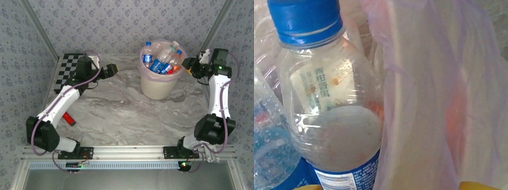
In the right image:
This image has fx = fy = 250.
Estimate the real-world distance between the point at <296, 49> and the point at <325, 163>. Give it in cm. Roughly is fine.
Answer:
6 cm.
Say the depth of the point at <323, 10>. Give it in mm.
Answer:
107 mm.
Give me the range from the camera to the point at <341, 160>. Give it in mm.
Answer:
141 mm.
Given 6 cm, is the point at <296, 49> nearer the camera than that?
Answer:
No.
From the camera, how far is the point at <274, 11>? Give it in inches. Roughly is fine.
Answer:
4 in.
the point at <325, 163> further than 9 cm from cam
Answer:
Yes.
